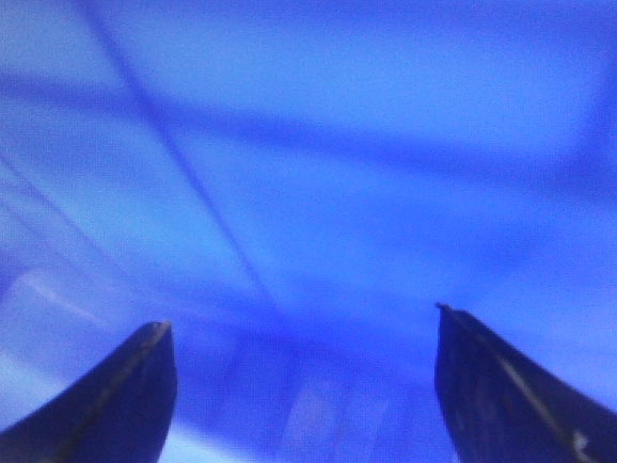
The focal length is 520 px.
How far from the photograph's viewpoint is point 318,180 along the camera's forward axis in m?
0.094

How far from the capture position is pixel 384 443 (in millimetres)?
178

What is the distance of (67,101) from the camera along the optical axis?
0.099 m

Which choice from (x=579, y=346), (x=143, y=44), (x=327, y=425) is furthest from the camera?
(x=327, y=425)

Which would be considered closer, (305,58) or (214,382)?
(305,58)

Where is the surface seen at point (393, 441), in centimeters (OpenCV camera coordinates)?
(2.8, 6.9, 17.8)

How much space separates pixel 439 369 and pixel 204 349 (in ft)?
0.359

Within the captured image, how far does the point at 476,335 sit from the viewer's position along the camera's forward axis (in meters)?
0.100

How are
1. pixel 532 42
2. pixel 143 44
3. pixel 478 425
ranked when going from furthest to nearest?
pixel 478 425, pixel 143 44, pixel 532 42

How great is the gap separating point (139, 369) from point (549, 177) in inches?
2.89

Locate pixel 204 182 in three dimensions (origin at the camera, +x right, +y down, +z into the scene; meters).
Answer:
(-0.022, -0.010, 0.109)

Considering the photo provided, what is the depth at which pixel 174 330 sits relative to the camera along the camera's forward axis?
0.682ft

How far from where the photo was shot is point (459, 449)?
10.8 cm

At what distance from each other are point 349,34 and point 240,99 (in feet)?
0.077

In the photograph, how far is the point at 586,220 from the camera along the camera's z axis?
80 millimetres

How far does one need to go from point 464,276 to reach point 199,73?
2.54 inches

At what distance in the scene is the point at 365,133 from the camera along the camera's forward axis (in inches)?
3.08

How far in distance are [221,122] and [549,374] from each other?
0.222 ft

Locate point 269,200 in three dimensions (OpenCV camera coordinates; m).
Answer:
(-0.008, -0.006, 0.106)

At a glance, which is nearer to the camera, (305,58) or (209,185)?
(305,58)

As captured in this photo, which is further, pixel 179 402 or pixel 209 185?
pixel 179 402

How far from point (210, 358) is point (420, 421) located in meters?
0.078

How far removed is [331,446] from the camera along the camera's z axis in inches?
7.10
